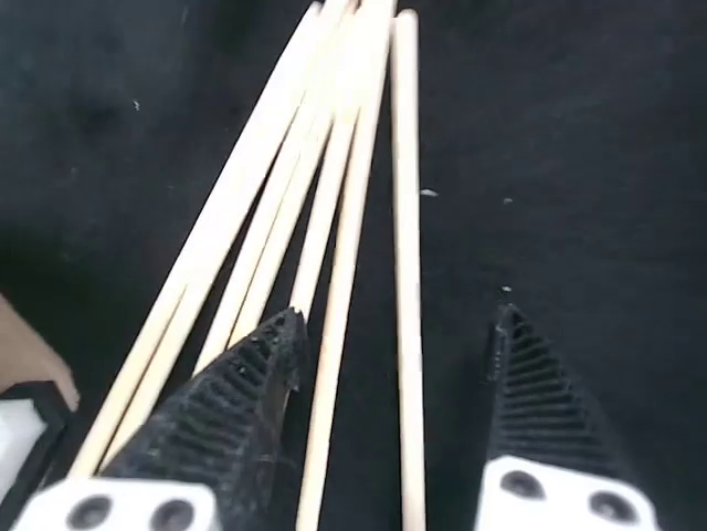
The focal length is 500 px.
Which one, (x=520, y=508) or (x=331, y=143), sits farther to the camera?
(x=331, y=143)

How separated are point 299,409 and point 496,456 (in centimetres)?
7.1

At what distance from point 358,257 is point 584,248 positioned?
65mm

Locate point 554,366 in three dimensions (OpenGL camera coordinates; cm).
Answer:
(4.3, -2.2, -10.4)

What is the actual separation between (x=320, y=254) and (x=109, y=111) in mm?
78

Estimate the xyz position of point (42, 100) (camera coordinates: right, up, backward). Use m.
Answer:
(-0.093, 0.048, -0.154)

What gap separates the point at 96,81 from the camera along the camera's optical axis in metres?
0.154

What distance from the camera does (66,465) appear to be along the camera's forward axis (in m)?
0.144

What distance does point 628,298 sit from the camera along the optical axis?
0.144 metres

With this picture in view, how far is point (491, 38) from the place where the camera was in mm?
151

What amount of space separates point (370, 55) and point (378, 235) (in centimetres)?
5.4

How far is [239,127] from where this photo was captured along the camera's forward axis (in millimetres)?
151

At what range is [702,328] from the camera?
0.468ft

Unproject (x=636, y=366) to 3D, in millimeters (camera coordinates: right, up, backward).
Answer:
(82, -31, -142)

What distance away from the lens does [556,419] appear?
3.60 inches

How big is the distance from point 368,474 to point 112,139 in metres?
0.123

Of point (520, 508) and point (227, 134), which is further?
point (227, 134)

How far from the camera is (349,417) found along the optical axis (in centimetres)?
14.3

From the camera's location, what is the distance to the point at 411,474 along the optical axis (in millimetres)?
138

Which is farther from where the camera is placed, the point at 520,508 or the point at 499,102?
the point at 499,102

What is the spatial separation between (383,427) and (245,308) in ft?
0.170
